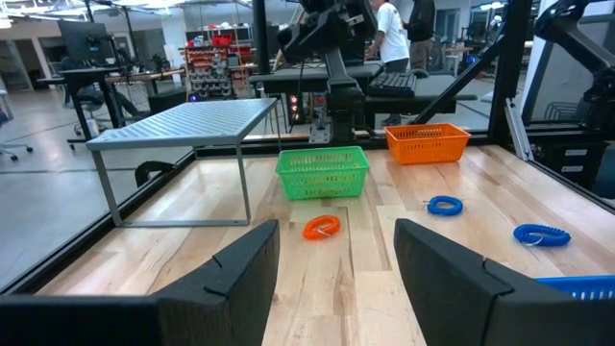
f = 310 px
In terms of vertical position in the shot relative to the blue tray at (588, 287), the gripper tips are further up.
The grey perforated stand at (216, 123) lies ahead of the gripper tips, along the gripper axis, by 15.0 in.
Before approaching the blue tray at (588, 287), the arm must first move 7.9 in to the right and 4.1 in down.
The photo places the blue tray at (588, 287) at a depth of 9.3 in.
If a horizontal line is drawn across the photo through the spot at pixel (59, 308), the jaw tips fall above it.
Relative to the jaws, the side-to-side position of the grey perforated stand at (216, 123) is 6.1 in to the left.
